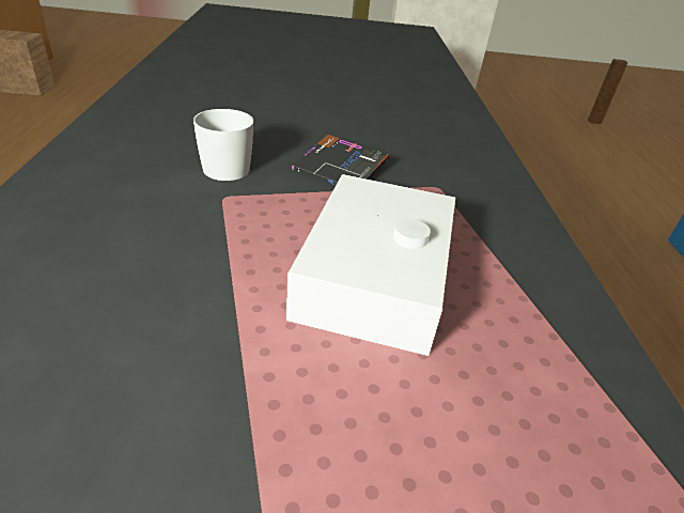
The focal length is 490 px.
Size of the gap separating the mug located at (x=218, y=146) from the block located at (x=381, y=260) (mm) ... 161
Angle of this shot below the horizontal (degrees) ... 37
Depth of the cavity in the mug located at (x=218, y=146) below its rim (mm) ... 73
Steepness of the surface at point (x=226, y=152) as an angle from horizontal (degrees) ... 85
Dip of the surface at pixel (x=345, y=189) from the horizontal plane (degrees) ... 0
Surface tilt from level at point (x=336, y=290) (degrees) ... 89
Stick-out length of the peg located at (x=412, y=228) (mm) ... 13
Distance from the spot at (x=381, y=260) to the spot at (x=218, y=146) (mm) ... 324
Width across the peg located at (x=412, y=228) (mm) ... 38
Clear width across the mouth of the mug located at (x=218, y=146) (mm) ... 81
